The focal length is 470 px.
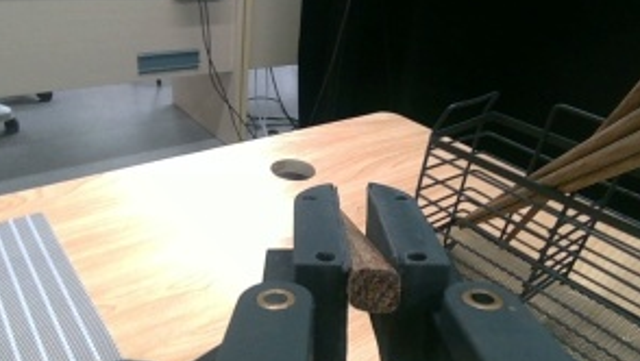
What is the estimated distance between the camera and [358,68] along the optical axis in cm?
160.3

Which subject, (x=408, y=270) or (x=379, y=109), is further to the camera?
(x=379, y=109)

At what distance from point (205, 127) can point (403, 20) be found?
0.928m

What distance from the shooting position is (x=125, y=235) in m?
0.380

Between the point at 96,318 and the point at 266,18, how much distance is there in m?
1.537

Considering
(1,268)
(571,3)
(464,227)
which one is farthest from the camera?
(571,3)

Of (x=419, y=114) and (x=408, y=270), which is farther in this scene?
(x=419, y=114)

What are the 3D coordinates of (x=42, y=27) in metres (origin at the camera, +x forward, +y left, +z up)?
(1.264, 0.754, 0.417)

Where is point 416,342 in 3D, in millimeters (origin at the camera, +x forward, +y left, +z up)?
(79, -16, -27)

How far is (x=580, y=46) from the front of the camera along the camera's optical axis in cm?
116.1

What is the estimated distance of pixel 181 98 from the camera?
2110 millimetres

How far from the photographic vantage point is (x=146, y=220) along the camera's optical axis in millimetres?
401

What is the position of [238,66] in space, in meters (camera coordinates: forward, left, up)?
(1.700, 0.294, 0.409)

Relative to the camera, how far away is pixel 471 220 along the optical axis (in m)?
0.377

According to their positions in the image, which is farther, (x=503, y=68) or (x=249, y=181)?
(x=503, y=68)

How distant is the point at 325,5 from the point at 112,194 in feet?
4.085

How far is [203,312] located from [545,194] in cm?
22.8

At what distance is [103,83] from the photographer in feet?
4.694

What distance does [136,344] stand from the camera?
0.945 feet

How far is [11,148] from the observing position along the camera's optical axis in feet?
5.432

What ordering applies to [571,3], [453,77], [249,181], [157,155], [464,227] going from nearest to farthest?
[464,227]
[249,181]
[571,3]
[453,77]
[157,155]

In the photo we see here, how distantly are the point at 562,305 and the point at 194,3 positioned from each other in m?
1.445

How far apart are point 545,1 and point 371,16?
0.523 metres
